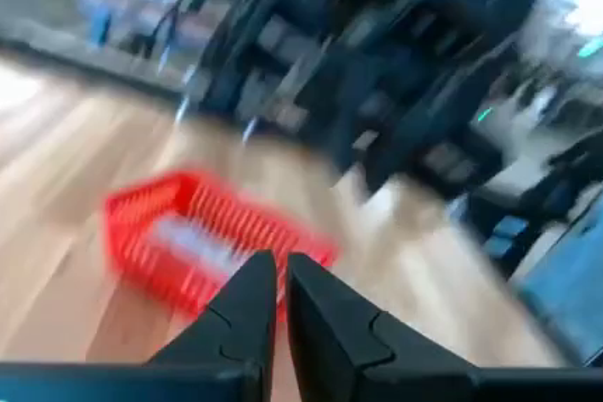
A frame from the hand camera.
the red basket at 188,195 side-to-side offset from the jaws (cm; positive means right): -6.2
sensor-to-red basket at 188,195 distance (cm): 39.9
